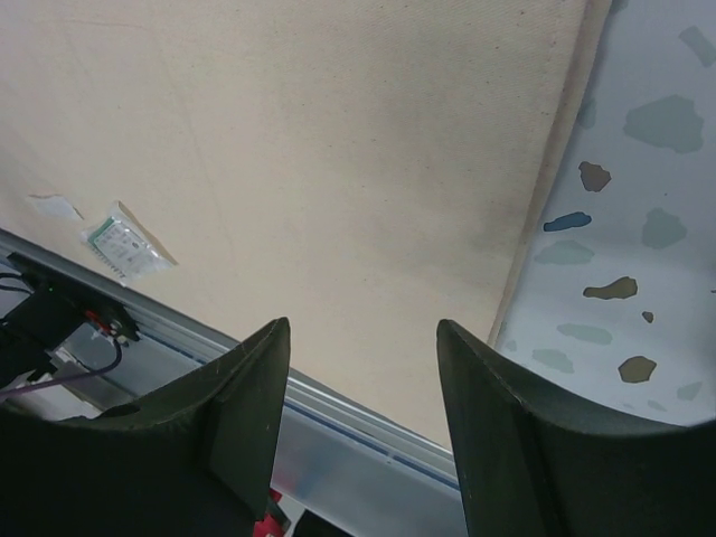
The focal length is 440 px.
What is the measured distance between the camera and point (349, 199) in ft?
0.61

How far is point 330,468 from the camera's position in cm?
52.2

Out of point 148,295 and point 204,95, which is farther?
point 148,295

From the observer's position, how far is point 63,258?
0.47 m

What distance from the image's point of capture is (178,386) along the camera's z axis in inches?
3.46

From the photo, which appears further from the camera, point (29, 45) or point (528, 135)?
point (29, 45)

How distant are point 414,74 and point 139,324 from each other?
47.4cm

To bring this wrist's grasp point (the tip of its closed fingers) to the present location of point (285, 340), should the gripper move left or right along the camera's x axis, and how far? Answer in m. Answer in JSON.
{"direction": "left", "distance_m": 0.024}

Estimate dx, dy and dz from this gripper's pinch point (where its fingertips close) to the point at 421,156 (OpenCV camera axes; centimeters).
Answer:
(2.0, -5.9, 0.4)

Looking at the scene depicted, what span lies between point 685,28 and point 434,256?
0.11 metres

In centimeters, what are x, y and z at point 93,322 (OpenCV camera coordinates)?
(-34.4, 5.9, 54.9)

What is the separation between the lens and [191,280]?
0.33 metres

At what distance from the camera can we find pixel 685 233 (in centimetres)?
13.3

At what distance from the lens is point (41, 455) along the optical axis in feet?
0.13

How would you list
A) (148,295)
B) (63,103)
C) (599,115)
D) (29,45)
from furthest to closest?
1. (148,295)
2. (63,103)
3. (29,45)
4. (599,115)

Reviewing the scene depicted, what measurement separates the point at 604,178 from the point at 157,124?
0.20m

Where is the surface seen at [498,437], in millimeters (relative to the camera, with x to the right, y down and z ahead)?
(24, 30, 81)

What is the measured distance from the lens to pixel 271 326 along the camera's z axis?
134mm

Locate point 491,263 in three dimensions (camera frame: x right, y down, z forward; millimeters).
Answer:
(49, -5, 172)

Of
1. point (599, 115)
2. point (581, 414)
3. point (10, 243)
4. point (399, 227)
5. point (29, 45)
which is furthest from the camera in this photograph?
point (10, 243)

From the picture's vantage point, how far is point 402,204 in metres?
0.17

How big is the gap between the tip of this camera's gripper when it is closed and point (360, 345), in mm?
124

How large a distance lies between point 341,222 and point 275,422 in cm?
9.9

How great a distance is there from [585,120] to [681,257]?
0.186ft

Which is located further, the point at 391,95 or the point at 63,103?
the point at 63,103

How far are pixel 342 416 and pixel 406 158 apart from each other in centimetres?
28.8

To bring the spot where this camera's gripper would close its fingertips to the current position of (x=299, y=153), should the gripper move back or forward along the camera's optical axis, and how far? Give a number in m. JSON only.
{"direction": "forward", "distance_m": 0.032}
